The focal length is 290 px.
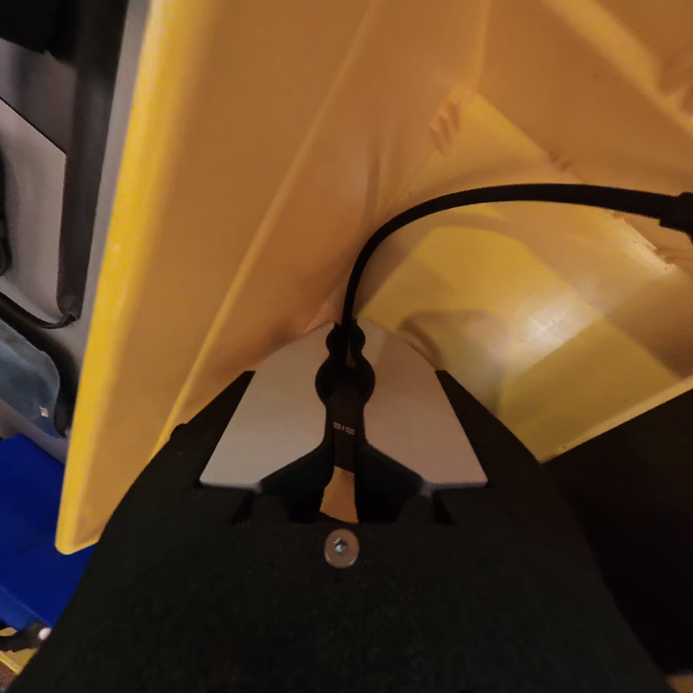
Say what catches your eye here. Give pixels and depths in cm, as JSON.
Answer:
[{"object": "yellow bin", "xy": [262, 187], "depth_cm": 5.2}, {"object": "small black adapter", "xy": [345, 427], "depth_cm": 16.6}]

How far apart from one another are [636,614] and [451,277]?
11.9cm

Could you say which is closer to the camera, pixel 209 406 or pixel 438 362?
pixel 209 406

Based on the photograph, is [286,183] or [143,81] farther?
[286,183]

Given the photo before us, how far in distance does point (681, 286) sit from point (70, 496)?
0.21 meters

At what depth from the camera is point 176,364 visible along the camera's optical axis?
2.91 inches

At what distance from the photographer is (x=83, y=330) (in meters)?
0.22

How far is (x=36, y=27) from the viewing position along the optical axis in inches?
5.11

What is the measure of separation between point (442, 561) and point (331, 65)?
0.08 m

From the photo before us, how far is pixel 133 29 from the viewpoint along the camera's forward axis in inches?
5.00

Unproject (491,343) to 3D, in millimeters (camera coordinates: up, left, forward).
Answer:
(1, -64, 129)

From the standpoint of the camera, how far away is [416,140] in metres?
0.09

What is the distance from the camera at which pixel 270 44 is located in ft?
0.12

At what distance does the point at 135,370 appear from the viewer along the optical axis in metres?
0.06

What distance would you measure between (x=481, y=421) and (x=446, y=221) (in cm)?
8.0

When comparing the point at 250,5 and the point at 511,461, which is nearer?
the point at 250,5

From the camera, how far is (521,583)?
4.5 centimetres

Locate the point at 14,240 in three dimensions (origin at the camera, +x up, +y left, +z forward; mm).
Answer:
(75, 237, 207)
